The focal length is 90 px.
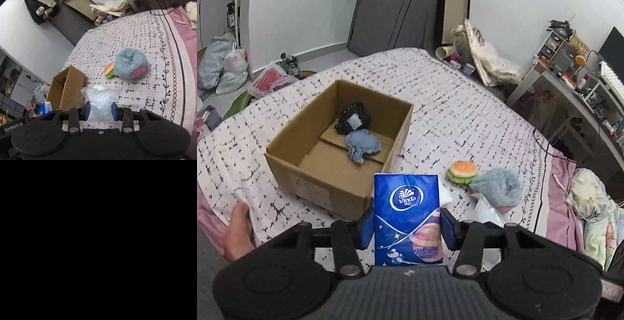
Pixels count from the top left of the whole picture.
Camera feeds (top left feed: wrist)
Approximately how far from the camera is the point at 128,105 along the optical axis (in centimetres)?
22.5

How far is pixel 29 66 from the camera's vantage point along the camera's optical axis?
1.085 m

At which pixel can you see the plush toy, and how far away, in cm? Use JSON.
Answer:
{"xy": [130, 64], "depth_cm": 21.3}

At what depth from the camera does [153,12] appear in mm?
358

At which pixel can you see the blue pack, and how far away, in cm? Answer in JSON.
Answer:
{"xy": [45, 109], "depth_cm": 15.4}

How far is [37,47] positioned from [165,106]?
1.649 m

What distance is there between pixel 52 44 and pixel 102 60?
1410mm

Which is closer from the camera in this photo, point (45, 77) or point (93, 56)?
point (93, 56)

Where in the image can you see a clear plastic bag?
(101,98)

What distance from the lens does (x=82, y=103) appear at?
1.031 feet

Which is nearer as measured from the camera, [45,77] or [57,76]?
[57,76]

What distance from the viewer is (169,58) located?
21.5 centimetres

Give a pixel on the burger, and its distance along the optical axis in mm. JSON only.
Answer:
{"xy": [109, 71], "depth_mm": 281}

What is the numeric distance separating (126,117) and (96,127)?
201 mm

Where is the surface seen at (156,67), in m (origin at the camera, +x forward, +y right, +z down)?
(0.228, 0.161, -0.040)

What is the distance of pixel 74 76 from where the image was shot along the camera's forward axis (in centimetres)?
32.9

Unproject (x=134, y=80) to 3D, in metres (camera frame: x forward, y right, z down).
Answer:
(0.251, 0.095, -0.003)

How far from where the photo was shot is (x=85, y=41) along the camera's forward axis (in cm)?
63.7

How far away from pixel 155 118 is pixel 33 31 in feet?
5.689

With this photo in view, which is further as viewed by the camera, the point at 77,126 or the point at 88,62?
the point at 88,62

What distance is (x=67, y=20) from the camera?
3.865 ft

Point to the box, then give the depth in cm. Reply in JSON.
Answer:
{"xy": [71, 86], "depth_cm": 30.1}
